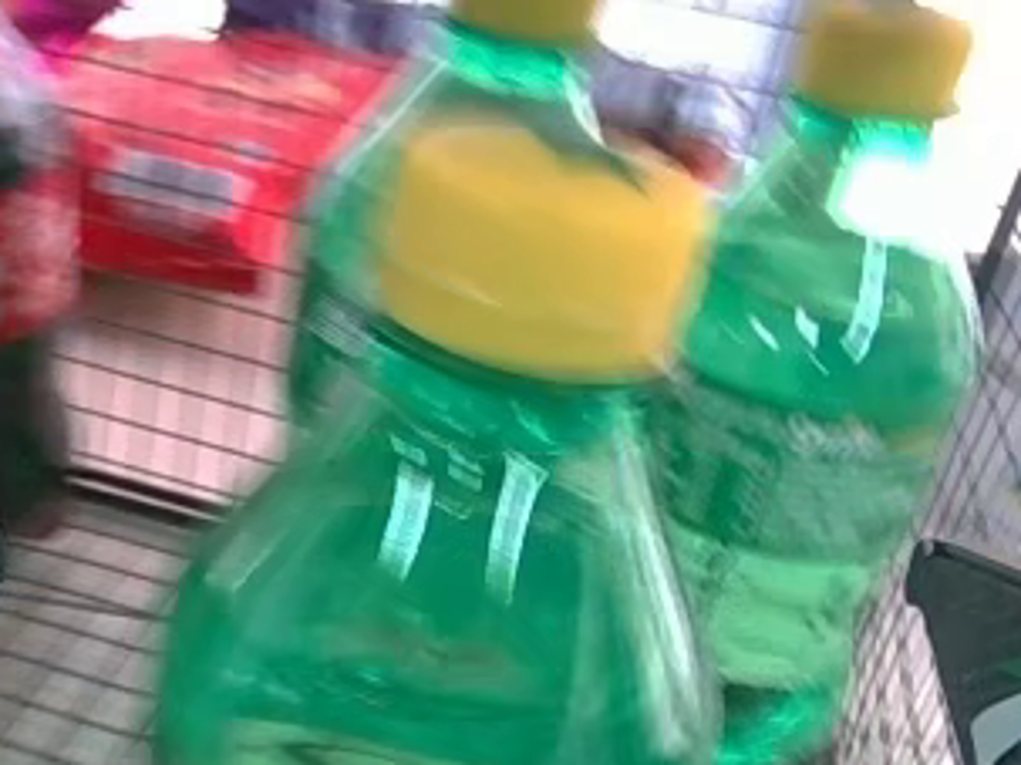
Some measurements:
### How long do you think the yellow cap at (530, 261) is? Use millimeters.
28

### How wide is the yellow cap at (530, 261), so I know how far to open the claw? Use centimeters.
1.8

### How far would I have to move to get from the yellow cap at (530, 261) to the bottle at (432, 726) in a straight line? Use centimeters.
4.5

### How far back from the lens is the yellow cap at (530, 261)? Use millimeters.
112

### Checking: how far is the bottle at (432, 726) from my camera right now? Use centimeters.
12.7

